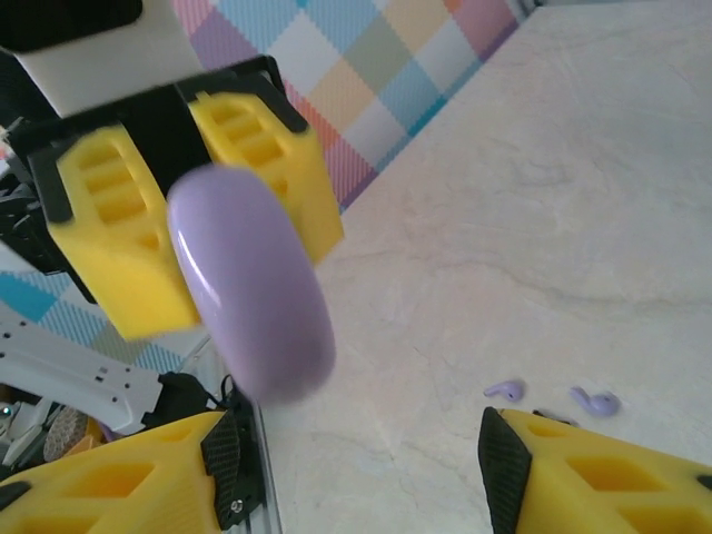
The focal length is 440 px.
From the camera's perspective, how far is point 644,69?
1.510ft

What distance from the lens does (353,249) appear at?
2.172 feet

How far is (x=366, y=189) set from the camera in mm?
734

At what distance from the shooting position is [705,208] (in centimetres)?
33.9

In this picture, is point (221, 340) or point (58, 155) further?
point (58, 155)

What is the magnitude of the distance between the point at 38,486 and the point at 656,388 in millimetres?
349

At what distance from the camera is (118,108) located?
137 millimetres

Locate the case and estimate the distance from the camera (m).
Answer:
[250, 284], 0.074 m

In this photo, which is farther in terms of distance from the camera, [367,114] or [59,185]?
[367,114]

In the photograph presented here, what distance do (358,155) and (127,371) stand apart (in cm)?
49.9

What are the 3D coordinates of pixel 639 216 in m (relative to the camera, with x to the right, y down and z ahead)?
(0.249, -0.045, 0.374)

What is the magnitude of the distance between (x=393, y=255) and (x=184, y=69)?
45.0cm

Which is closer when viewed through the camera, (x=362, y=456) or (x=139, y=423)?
(x=362, y=456)

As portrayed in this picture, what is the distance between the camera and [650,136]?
0.410m

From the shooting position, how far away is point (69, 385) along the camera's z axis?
0.457 m

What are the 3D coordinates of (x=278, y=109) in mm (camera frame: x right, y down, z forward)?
(-20, -45, 123)

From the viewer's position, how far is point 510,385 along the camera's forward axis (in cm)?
36.8

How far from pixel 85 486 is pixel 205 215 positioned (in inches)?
1.82
